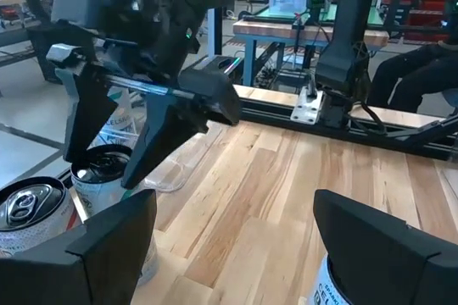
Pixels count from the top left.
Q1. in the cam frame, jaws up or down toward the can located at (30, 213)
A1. down

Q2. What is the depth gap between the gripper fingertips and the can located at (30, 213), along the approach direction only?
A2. 6.8 centimeters

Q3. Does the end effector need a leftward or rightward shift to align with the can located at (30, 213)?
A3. left

